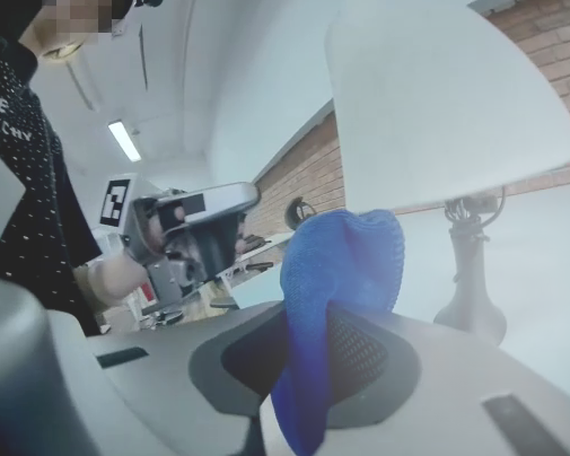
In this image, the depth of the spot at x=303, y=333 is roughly ninety-four millimetres.
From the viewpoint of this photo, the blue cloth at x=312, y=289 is ninety-five millimetres away.
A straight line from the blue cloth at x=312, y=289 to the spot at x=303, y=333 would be twenty-nine millimetres long.
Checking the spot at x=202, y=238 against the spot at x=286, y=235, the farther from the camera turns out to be the spot at x=286, y=235.
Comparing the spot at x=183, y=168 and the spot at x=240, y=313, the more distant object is the spot at x=183, y=168.
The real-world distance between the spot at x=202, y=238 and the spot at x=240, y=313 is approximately one hundred thirty-two millimetres.
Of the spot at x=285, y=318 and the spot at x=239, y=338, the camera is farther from the spot at x=285, y=318.
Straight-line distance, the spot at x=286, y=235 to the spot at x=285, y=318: one thousand seven hundred eight millimetres.
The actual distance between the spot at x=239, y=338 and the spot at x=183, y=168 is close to four thousand five hundred ninety-five millimetres.
